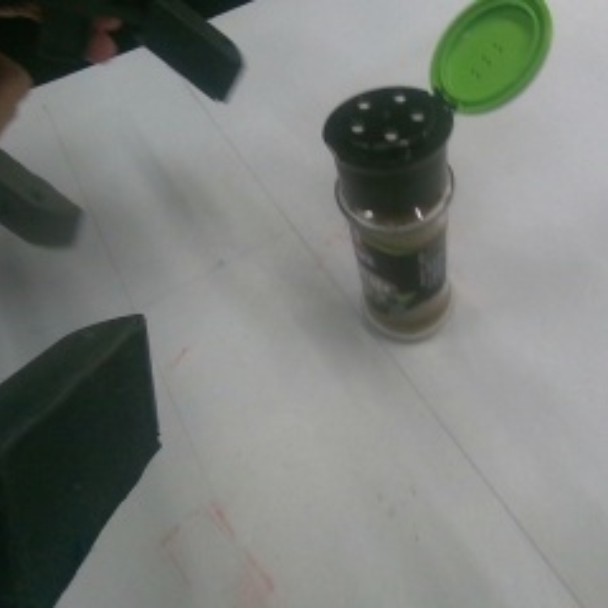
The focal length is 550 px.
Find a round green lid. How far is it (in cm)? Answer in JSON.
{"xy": [490, 57], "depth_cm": 17.3}
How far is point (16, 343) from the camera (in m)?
0.27
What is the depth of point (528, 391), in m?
0.23
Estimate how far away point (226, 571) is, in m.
0.20
